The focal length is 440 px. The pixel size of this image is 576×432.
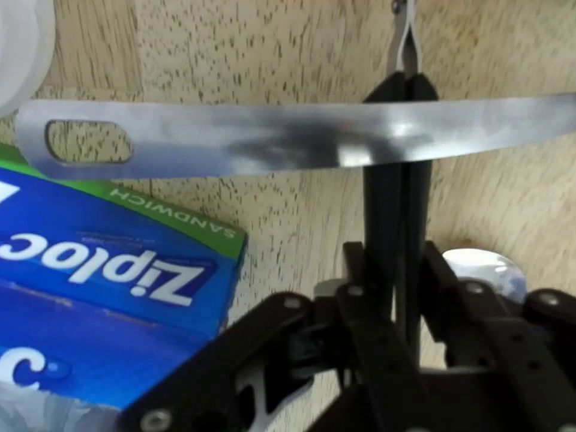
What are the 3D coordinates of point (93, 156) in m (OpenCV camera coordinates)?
(-0.081, -0.025, 0.189)

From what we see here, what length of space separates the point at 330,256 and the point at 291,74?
0.08 meters

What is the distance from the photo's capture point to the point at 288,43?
0.17m

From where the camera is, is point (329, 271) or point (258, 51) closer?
point (258, 51)

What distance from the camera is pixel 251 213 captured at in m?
0.20

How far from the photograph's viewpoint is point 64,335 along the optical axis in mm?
133

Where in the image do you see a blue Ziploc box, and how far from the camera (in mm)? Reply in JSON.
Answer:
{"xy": [75, 282], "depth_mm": 138}

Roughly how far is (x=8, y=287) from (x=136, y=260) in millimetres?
38

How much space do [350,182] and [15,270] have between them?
12.4 centimetres

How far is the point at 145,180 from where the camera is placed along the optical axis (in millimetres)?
195

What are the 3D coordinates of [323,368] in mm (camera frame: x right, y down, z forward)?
(10, 43, 124)

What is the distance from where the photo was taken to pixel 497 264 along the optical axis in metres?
0.19

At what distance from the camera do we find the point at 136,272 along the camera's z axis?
0.15 m

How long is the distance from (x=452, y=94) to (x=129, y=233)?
136 millimetres

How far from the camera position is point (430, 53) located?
0.546ft

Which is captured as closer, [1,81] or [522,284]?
[1,81]

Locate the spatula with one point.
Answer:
[319,138]

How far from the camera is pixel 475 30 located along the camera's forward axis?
162 mm

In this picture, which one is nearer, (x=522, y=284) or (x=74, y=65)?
(x=74, y=65)
